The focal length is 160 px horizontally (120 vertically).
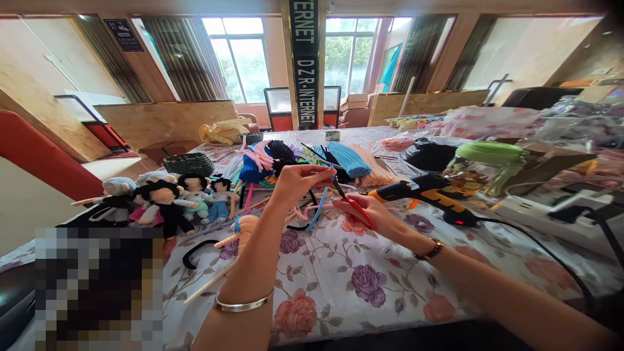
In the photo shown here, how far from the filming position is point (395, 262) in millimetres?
231

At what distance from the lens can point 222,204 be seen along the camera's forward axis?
13.76 inches

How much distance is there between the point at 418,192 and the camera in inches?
10.87

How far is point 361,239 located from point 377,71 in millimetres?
4462

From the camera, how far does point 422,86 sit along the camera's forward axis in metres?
2.304

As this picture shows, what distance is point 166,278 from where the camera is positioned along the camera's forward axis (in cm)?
22.6

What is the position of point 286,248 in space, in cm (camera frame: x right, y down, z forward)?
(-3.3, 15.7, 26.2)

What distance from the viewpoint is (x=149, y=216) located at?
0.904ft

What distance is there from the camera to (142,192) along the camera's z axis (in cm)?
27.0

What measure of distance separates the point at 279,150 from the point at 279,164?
0.377 feet

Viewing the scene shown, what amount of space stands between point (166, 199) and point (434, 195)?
1.592ft

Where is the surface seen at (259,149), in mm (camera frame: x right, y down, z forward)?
(-140, -113, 467)

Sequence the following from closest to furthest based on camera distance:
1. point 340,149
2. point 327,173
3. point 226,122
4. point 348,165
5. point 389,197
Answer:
point 327,173
point 389,197
point 348,165
point 340,149
point 226,122

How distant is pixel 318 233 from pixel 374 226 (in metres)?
0.114

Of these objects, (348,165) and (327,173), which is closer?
(327,173)

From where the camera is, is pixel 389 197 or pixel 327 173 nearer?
pixel 327 173

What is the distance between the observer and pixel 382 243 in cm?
26.2

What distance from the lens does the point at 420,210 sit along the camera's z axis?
33.0cm

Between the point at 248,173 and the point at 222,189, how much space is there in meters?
0.081

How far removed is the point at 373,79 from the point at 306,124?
1.986m

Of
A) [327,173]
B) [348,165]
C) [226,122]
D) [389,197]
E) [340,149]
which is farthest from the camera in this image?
[226,122]

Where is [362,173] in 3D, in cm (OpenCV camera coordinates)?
(14.9, -1.4, 40.5)

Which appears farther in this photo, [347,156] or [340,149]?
[340,149]
